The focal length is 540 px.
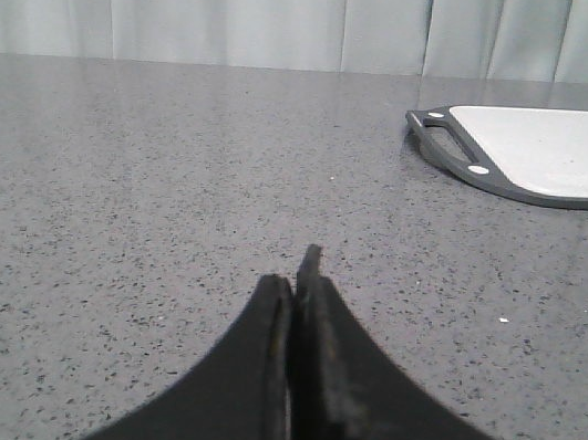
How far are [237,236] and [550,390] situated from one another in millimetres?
177

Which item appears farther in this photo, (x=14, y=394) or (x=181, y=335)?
(x=181, y=335)

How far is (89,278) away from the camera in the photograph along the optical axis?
0.274 meters

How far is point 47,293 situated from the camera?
0.856 feet

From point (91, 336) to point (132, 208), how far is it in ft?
0.405

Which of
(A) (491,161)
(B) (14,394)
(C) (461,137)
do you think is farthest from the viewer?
(C) (461,137)

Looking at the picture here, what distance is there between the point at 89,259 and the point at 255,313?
0.211 m

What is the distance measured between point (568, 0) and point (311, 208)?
589 millimetres

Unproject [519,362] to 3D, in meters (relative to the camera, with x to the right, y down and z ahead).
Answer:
(0.095, 0.060, 0.233)

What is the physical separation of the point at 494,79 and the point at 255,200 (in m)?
0.532

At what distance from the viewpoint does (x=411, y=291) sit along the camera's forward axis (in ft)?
0.906

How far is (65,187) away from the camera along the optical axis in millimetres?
366

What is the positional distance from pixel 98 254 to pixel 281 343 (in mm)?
221

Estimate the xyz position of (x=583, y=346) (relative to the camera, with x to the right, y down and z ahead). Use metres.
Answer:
(0.128, 0.056, 0.244)

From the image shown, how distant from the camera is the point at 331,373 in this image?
0.272ft

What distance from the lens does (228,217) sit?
33.9 centimetres

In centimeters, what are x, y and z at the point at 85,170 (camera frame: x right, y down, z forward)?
(-15.0, -3.6, 39.4)

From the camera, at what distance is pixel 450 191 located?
390 mm

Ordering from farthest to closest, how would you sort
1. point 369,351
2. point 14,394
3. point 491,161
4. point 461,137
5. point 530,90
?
point 530,90, point 461,137, point 491,161, point 14,394, point 369,351

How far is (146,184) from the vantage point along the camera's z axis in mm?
377

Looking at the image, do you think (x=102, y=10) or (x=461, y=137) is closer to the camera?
(x=461, y=137)

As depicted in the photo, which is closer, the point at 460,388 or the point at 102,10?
the point at 460,388

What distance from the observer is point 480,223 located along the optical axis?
13.60 inches
